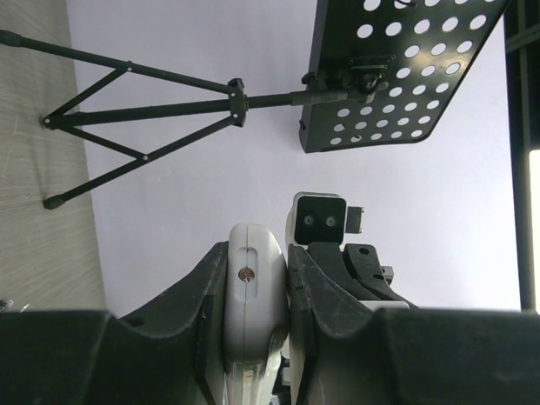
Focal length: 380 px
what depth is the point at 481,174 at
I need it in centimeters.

~86.2 centimeters

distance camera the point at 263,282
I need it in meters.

~0.115 meters

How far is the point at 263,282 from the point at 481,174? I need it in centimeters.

~89.5 centimeters

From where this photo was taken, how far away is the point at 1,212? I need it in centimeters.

~43.5 centimeters

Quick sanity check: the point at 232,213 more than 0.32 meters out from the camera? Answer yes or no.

yes

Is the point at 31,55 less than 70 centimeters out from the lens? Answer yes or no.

yes

